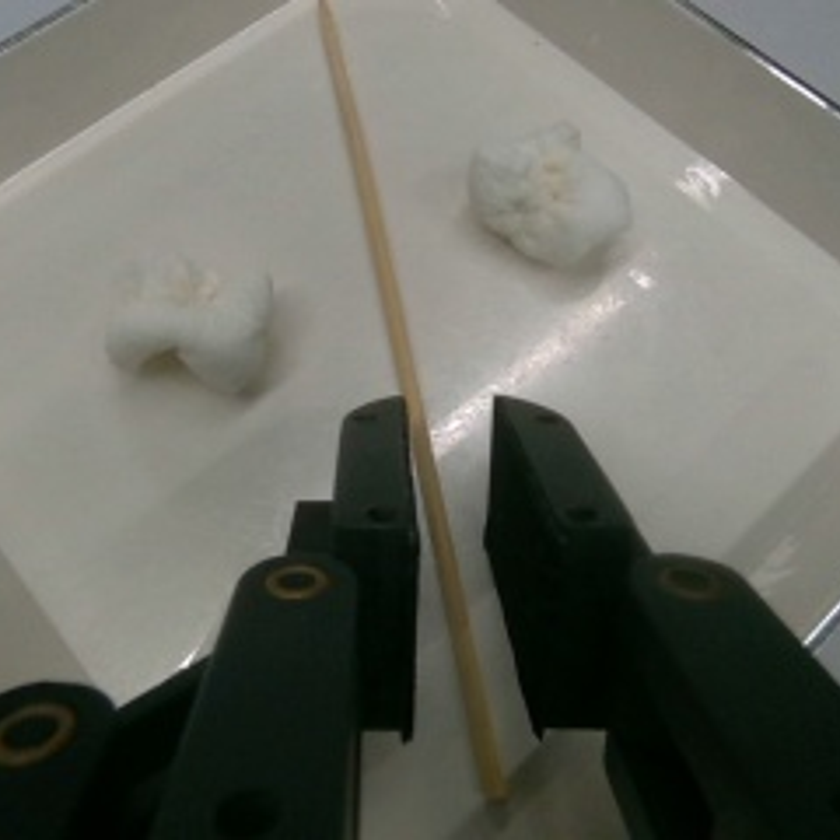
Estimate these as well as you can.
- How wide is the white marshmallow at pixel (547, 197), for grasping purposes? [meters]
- 0.023 m.
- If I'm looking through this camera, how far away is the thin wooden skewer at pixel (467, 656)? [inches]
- 4.2 in.
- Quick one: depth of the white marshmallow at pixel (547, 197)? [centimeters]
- 12.1 cm.
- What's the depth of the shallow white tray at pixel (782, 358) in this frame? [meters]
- 0.123 m.
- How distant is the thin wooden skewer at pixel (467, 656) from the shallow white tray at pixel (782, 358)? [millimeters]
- 71 mm.
